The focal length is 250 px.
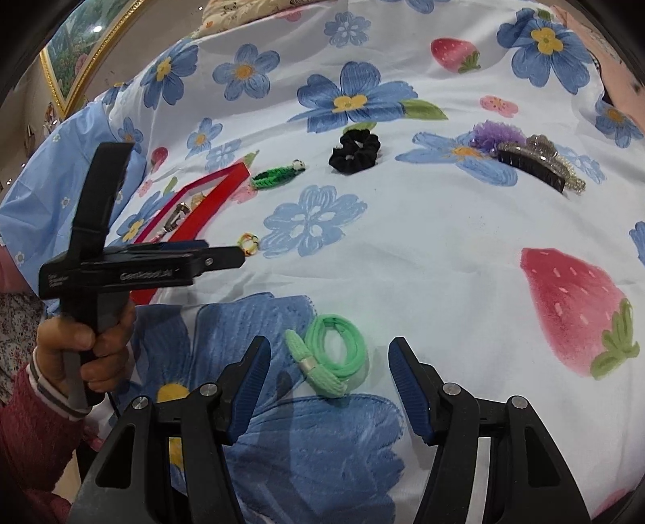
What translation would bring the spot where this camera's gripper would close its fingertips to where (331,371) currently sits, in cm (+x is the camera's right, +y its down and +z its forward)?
(0.1, 0.9, -1.5)

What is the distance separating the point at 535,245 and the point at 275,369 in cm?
20.2

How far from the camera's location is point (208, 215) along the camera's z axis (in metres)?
0.329

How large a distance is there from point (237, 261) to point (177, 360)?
9.6 centimetres

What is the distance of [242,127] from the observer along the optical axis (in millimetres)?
518

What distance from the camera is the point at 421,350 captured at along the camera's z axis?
12.5 centimetres

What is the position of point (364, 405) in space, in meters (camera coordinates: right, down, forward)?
(0.018, 0.062, 0.109)

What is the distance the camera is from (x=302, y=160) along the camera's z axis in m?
0.337

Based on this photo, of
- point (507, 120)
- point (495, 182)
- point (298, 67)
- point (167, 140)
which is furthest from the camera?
point (167, 140)

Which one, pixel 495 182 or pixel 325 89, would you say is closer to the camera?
pixel 495 182

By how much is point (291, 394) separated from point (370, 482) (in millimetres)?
66

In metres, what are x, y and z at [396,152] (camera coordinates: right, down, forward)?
(0.085, -0.154, 0.272)

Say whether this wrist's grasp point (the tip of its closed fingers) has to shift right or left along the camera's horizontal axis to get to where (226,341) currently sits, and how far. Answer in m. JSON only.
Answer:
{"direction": "left", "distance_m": 0.068}

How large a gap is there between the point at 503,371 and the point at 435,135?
320 millimetres

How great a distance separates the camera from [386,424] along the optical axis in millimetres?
95

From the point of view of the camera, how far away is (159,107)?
1.652ft

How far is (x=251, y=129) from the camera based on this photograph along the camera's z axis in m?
0.503

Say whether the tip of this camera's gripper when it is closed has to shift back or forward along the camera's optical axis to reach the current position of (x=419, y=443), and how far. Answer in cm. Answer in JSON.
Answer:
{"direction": "back", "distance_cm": 4.1}

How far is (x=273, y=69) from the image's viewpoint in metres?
0.437

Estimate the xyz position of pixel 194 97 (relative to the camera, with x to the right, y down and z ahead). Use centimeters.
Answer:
(-37.4, -50.5, 48.5)

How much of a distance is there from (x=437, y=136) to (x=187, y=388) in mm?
404

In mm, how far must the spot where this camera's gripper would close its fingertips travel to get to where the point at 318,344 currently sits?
6

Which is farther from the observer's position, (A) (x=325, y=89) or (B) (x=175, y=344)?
(A) (x=325, y=89)

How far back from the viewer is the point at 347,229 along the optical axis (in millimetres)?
214

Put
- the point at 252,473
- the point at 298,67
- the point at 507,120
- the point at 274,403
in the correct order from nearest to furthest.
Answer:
the point at 252,473 → the point at 274,403 → the point at 507,120 → the point at 298,67

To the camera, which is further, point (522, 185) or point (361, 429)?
point (522, 185)

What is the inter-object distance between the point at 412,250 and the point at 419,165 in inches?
4.81
